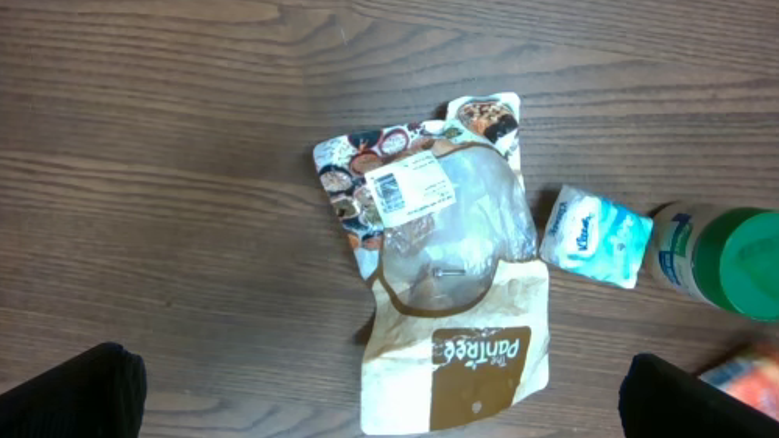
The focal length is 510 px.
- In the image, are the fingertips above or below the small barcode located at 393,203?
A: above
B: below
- B: below
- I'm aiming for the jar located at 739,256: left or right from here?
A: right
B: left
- A: right
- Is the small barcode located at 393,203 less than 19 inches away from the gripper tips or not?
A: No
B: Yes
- B: Yes
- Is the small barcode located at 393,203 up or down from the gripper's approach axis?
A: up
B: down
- B: down
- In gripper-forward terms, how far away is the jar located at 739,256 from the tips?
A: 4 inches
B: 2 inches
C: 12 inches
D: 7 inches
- D: 7 inches
